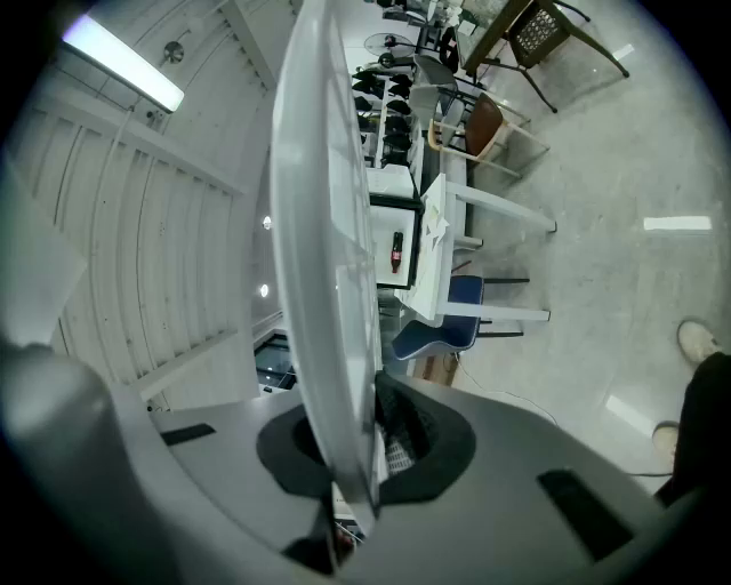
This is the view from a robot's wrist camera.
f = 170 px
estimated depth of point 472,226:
149.7 centimeters
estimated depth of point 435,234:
63.4 centimeters
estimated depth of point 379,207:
77.6 centimeters
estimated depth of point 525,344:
88.1 centimeters
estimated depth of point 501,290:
112.6 centimeters
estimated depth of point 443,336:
92.1 centimeters
